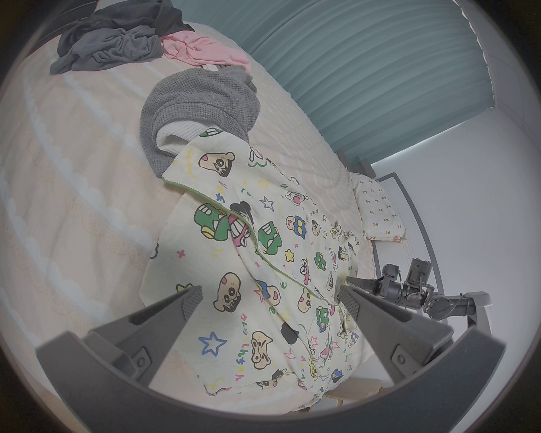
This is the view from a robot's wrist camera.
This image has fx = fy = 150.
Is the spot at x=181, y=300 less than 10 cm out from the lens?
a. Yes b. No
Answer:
a
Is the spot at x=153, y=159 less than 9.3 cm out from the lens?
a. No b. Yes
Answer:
a
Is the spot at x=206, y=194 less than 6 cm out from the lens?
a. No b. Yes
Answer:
a
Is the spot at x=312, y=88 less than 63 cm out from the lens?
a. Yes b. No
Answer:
b
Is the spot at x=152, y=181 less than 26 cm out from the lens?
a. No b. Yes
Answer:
b
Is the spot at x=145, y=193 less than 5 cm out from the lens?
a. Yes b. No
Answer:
b
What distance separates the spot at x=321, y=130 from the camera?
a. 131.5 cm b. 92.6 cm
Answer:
a
